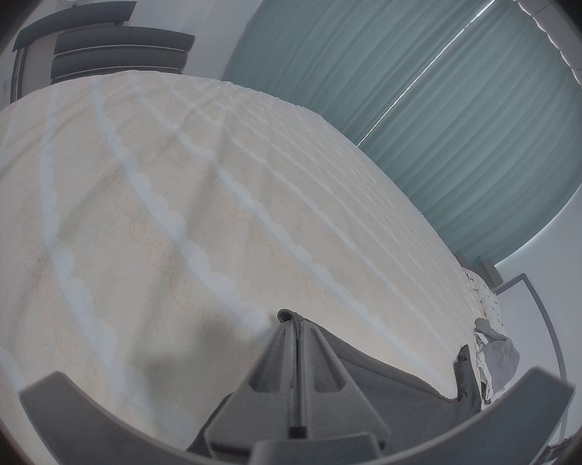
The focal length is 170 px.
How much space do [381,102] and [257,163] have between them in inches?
51.45

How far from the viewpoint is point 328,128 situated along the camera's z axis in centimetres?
76.7

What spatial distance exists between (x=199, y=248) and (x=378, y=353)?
188 mm

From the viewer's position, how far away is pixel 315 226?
204mm

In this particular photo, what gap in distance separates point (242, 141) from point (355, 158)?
557 millimetres

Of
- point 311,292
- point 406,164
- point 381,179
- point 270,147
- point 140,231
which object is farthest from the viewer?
point 406,164

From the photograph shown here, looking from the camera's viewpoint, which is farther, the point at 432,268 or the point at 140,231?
the point at 432,268

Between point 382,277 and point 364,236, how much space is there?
2.79 inches

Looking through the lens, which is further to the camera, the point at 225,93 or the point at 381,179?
the point at 381,179

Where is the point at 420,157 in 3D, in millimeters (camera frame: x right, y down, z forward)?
(919, -546, 988)

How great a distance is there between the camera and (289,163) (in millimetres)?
271

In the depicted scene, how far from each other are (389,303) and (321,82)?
61.48 inches

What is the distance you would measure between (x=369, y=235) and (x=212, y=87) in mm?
508

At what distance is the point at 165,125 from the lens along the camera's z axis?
0.17m

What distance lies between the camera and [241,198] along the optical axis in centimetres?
16.6

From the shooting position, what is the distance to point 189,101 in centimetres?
24.6

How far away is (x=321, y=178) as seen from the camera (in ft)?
0.98

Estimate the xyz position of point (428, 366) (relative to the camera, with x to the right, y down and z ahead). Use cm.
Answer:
(19.1, 18.7, 15.9)

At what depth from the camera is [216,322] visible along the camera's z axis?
0.306 ft

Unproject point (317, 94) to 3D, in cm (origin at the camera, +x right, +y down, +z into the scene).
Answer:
(20.3, -110.9, 115.7)

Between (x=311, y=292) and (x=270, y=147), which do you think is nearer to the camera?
(x=311, y=292)

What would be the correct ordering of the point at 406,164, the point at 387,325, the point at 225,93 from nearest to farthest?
1. the point at 387,325
2. the point at 225,93
3. the point at 406,164

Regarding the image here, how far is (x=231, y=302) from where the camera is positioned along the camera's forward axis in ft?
0.35
